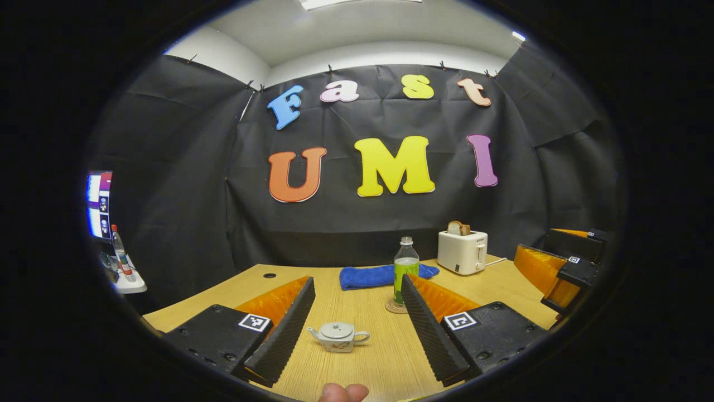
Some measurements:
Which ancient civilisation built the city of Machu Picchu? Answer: The Inca built Machu Picchu.
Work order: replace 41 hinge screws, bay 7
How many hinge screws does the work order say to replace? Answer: 41 hinge screws
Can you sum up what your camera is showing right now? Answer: A wooden table holds a small teapot, a bottle, a blue cloth and a toaster with bread in it, in front of a black curtain with colourful letters, with black and orange gripper fingers in the foreground.
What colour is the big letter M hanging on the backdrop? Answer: The letter M is yellow.
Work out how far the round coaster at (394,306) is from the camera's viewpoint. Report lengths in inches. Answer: 14.7 in
